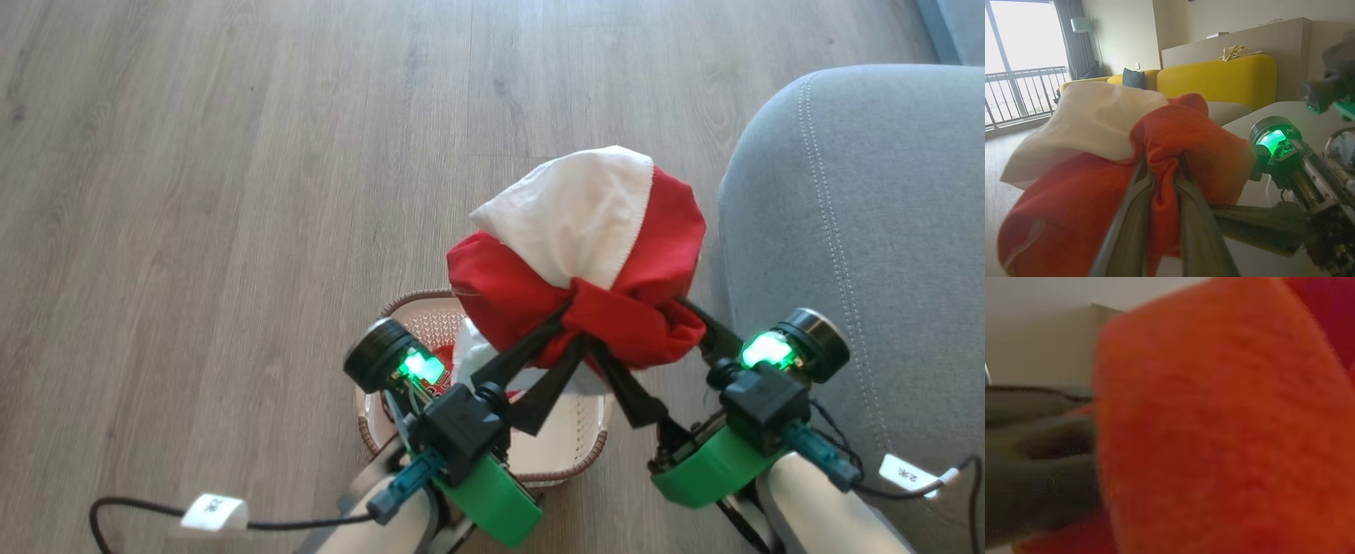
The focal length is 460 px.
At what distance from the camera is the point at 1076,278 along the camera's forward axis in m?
1.58

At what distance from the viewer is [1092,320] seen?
1.63m

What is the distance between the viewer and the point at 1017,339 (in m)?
1.57

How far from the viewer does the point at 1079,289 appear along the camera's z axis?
62.81 inches
